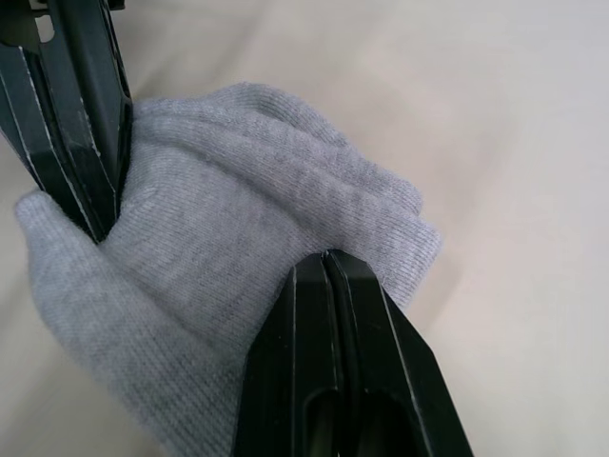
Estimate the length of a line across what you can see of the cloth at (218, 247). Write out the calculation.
Real size: about 8.2 cm
Edges: (81, 364), (345, 140)
Apparent size = sqrt((345 - 81)^2 + (364 - 140)^2) = 346 px
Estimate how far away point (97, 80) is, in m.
0.095
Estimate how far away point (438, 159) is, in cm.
12.3
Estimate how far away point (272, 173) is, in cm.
9.6
